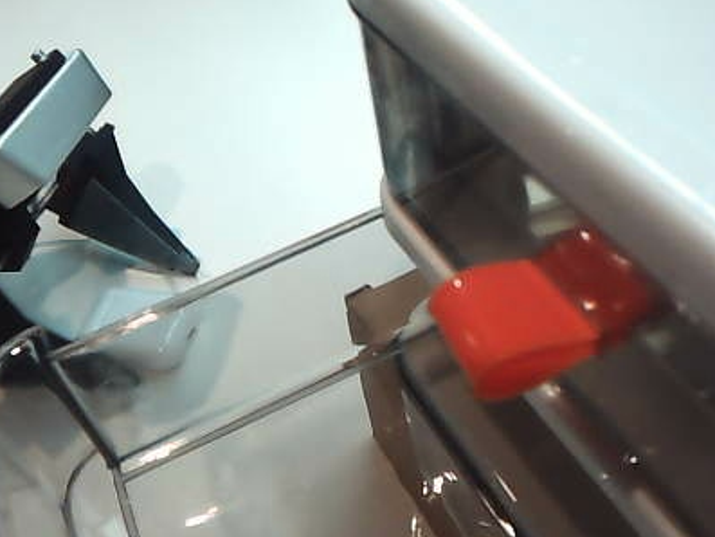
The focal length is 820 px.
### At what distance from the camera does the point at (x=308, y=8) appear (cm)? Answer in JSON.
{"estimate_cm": 59.8}

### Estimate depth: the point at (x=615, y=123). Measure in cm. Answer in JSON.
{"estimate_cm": 9.0}

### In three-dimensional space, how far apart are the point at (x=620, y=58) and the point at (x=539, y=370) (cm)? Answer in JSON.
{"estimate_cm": 3.8}

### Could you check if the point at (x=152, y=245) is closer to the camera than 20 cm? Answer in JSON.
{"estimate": false}

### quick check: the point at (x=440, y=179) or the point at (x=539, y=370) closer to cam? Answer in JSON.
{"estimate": "point at (x=539, y=370)"}

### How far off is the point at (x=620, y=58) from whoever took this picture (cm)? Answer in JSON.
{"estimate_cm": 9.7}

